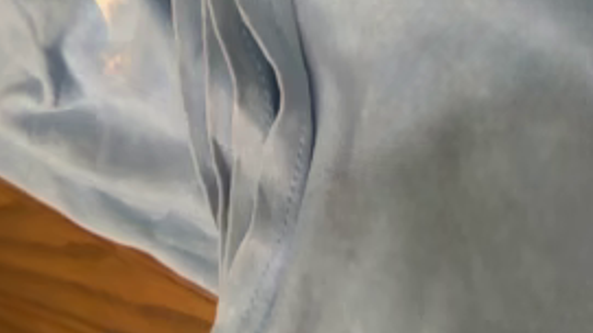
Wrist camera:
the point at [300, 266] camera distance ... 21 centimetres.
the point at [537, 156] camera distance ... 18 centimetres.
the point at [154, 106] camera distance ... 22 centimetres.
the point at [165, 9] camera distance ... 21 centimetres.
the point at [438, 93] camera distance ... 18 centimetres.
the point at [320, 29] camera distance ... 19 centimetres.
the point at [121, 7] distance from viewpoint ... 21 centimetres.
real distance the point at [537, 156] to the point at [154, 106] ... 11 centimetres.
